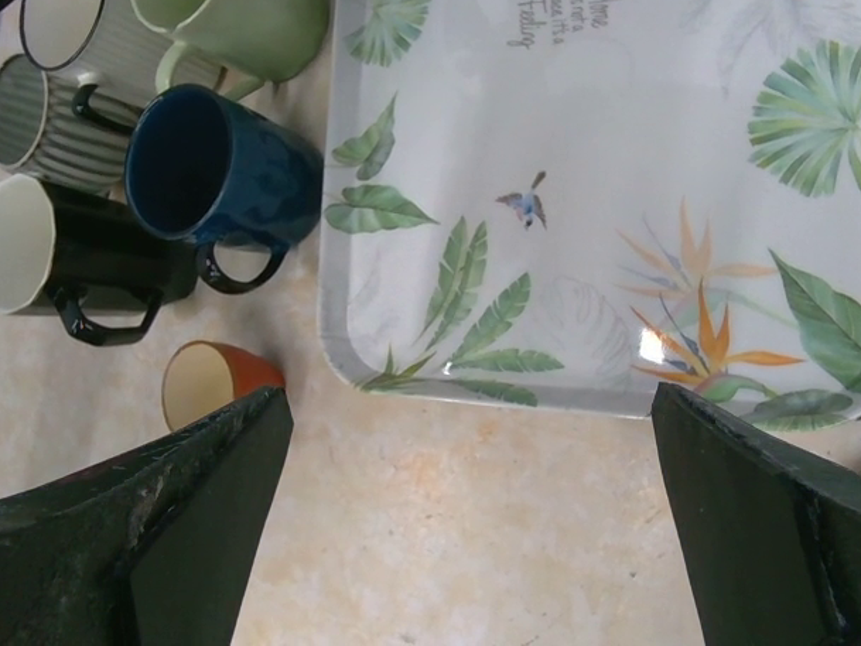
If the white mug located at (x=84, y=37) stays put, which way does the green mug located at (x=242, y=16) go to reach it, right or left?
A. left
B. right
A.
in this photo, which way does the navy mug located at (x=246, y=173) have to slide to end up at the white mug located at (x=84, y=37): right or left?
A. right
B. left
B.
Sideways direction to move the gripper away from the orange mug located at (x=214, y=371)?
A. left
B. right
B.
